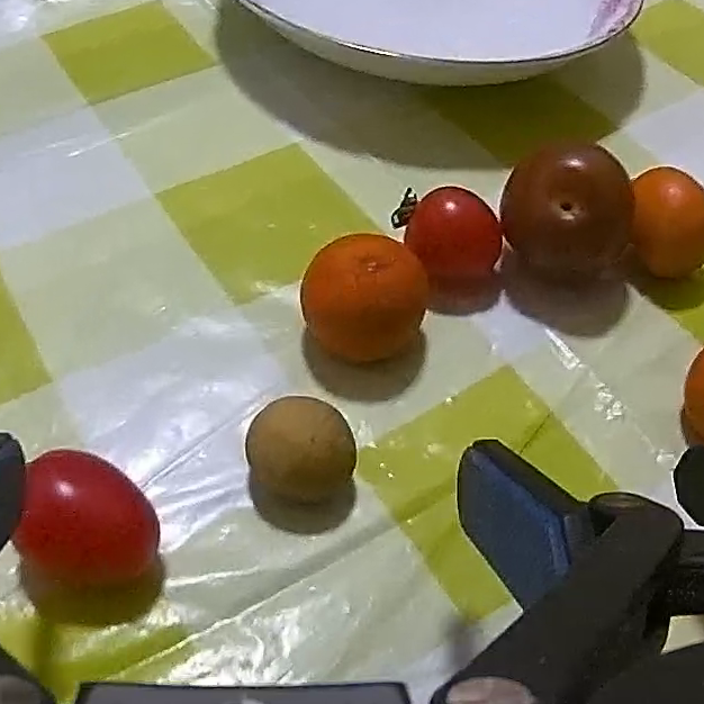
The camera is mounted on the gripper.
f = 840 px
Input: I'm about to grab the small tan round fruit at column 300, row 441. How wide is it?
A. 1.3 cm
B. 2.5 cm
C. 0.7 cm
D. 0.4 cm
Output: B
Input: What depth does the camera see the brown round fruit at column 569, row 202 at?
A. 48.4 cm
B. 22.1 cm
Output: B
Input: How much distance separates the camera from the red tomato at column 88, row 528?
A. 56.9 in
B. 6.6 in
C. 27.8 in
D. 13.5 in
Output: B
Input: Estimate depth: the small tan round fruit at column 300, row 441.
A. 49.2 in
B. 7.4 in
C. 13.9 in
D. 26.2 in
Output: B
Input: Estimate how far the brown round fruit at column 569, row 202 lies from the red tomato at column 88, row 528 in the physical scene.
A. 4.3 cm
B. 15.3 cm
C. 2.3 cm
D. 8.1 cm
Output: B
